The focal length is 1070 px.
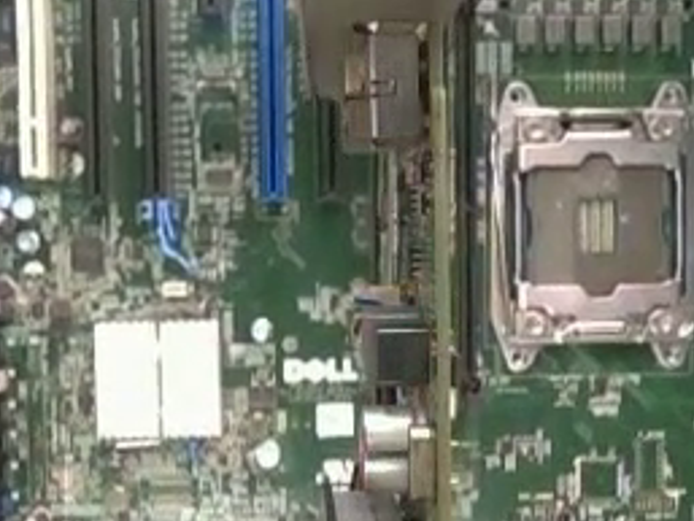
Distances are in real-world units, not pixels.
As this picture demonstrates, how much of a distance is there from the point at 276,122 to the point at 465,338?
4.03 inches

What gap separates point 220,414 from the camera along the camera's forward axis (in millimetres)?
381

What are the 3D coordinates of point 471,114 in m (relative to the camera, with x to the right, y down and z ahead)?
(0.044, -0.051, 0.383)

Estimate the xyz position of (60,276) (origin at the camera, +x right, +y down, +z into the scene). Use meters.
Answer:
(-0.103, 0.006, 0.380)

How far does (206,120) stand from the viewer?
1.255ft

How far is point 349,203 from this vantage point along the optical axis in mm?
384

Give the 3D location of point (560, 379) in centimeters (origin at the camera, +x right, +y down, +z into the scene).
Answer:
(7.8, 4.4, 38.7)

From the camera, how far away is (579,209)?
1.264 feet

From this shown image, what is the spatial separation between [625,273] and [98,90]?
19.9 cm

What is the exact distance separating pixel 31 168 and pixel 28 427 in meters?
0.09

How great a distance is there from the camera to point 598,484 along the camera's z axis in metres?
0.39

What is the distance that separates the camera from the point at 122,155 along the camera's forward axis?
381mm

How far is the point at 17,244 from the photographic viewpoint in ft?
1.23

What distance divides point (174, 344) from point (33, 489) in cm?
7.5

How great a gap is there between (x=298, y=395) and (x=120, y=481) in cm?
7.2

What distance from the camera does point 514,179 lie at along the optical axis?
0.38m

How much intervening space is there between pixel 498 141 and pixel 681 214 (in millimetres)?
71

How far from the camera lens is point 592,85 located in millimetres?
387
